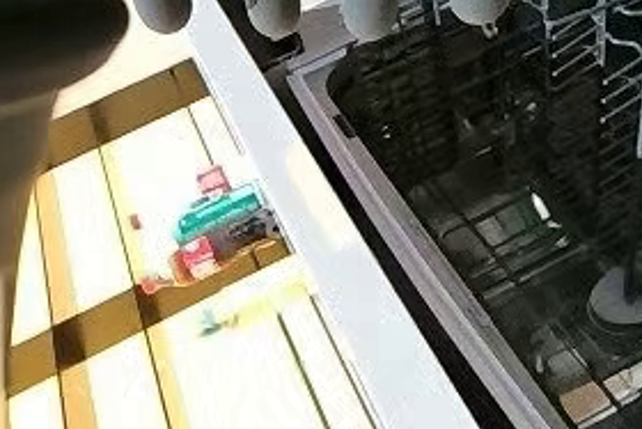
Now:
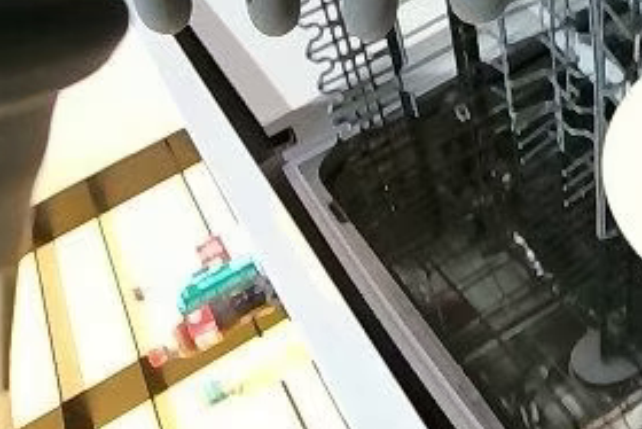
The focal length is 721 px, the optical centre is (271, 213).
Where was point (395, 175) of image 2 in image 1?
[410, 92]
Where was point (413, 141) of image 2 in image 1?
[432, 53]
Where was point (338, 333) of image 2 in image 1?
[335, 239]
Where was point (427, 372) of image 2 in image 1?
[433, 292]
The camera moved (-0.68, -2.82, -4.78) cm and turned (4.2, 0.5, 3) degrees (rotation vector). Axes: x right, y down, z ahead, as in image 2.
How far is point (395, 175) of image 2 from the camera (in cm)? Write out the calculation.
In image 1: (410, 92)
Lens distortion: small
Without the rotation = (410, 92) rotated by (-4.2, -0.5, -3) degrees = (397, 139)
Parallax in y = 139 - 175 = -36 px
Pixels from centre = 139 - 213 = -74 px
Depth = (focal length · move down - pixels from centre · move ahead) / parallax = (721 · (-2.82) - (-74) · (-4.78)) / (-36) = (-2033.22 - 353.72) / (-36) = -2386.94 / (-36) = 66.3 cm
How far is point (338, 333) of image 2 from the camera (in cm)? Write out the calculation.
In image 1: (335, 239)
Lens distortion: small
Without the rotation = (335, 239) rotated by (-4.2, -0.5, -3) degrees = (332, 289)
Parallax in y = 289 - 333 = -44 px
Pixels from centre = 289 - 213 = 76 px
Depth = (focal length · move down - pixels from centre · move ahead) / parallax = (721 · (-2.82) - 76 · (-4.78)) / (-44) = (-2033.22 - (-363.28)) / (-44) = -1669.94 / (-44) = 38.0 cm
